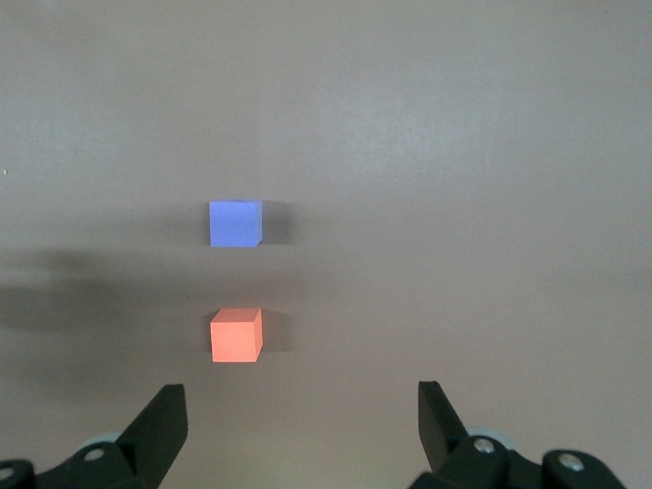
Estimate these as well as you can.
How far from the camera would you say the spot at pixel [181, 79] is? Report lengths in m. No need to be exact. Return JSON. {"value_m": 0.54}
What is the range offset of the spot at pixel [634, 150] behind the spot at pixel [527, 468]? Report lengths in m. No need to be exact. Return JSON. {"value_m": 0.46}
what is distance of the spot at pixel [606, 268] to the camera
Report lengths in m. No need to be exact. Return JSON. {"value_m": 0.60}
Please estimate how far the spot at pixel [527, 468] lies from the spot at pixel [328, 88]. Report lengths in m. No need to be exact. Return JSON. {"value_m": 0.53}
